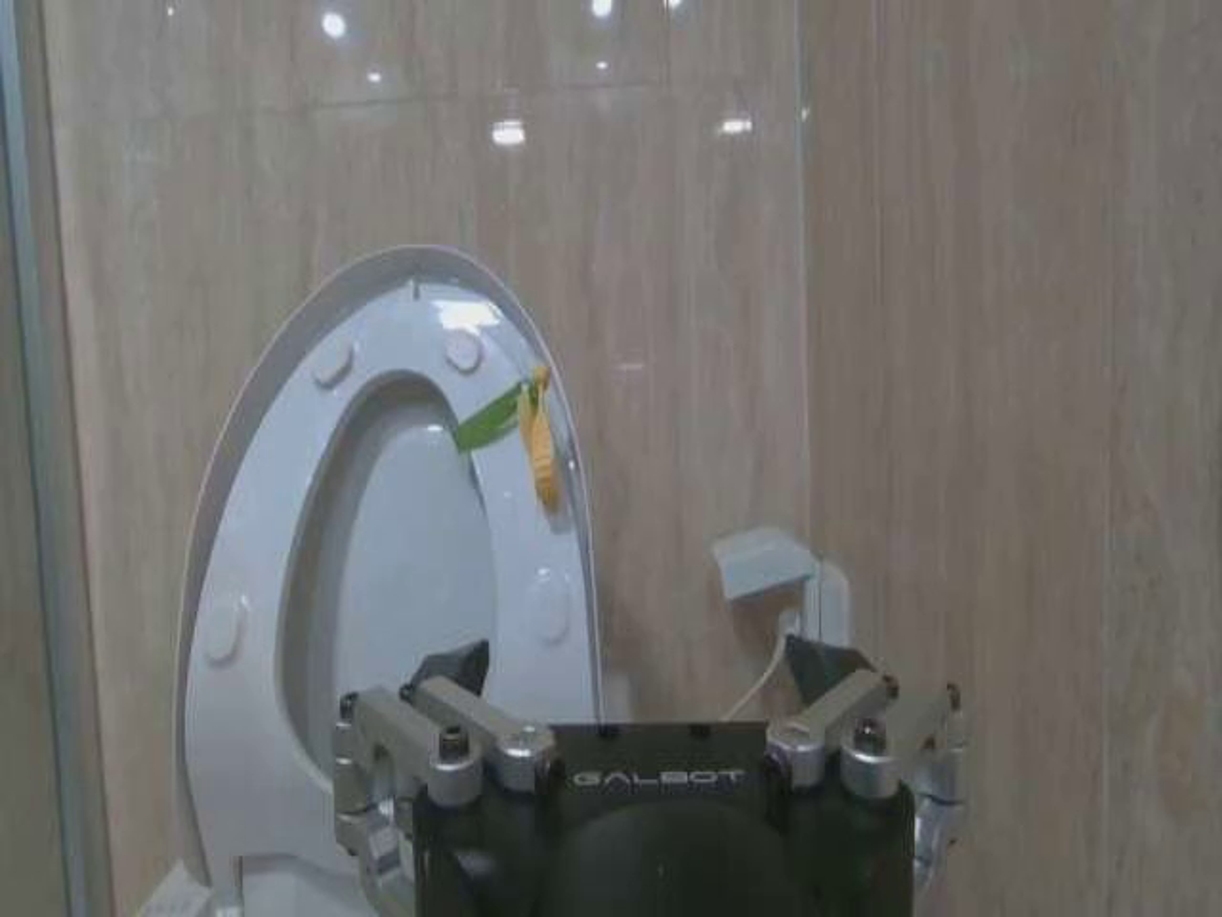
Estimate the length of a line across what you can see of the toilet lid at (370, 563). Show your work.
Real span ≈ 38.1 cm
Endpoints: (186, 571), (590, 554)
Span in pixels = √((590 − 186)² + (571 − 554)²) = 404 px
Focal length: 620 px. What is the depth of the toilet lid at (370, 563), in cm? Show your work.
Distance from the camera = focal length × real span ÷ span in pixels = 620 × 38.1 ÷ 404 = 58.5 cm
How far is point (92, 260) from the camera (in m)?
0.881
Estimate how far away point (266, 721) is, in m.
0.536
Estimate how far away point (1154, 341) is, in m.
0.340
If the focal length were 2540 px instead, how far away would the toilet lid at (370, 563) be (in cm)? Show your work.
Distance from the camera = focal length × real span ÷ span in pixels = 2540 × 38.1 ÷ 404 = 239.5 cm
